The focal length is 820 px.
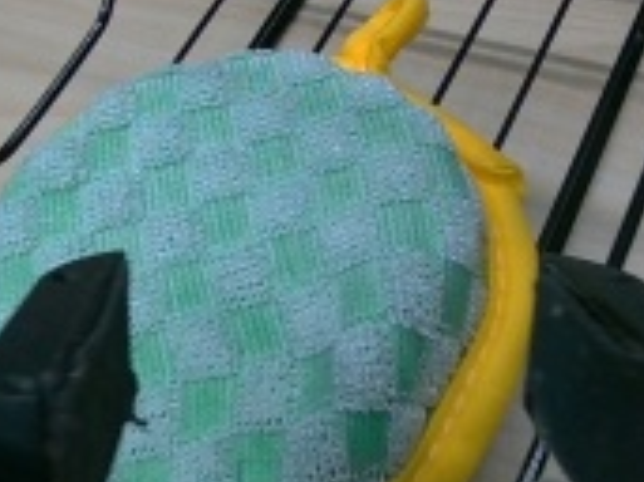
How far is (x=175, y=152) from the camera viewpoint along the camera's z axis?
0.16m

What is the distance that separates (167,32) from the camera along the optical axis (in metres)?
0.28

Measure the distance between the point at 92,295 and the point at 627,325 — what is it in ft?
0.18

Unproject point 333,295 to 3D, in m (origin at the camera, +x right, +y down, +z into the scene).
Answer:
(0.002, 0.009, 0.139)

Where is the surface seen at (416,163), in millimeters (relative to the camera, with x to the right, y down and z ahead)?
(17, -14, 154)

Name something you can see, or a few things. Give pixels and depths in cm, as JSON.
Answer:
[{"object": "round scrubber", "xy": [254, 303], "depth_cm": 14.2}]

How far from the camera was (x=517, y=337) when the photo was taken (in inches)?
5.93

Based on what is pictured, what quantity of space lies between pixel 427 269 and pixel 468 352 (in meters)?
0.02

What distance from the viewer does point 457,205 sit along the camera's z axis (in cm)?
15.0

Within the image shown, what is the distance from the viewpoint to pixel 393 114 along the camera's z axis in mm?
163

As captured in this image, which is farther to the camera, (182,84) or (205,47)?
(205,47)

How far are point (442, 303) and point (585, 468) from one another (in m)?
0.06

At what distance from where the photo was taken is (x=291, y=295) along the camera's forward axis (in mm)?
141

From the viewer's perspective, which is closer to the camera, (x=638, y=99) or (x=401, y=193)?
(x=401, y=193)

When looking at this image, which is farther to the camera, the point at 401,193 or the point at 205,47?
the point at 205,47

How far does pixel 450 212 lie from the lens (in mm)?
149

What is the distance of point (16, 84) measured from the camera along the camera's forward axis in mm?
278
